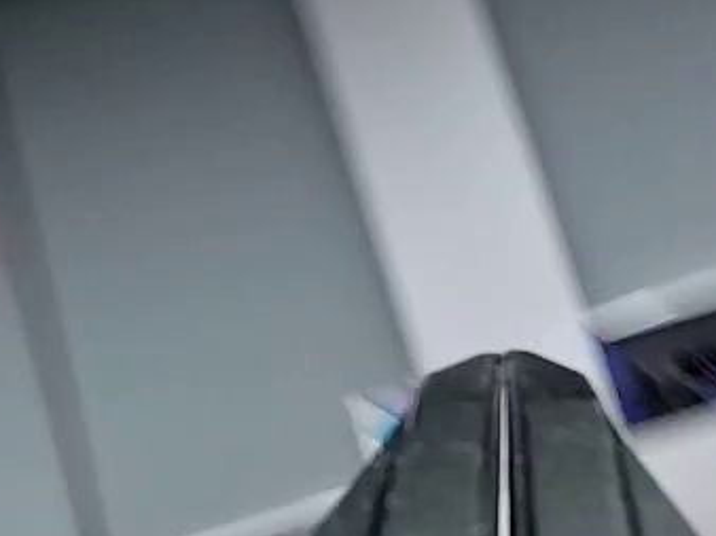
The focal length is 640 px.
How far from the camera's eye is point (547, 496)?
59 millimetres

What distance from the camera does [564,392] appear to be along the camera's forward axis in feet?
0.240

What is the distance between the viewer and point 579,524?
0.185 feet

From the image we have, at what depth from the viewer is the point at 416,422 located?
0.071 m

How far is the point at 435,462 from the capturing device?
6.4cm

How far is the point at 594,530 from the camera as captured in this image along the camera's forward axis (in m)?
0.056
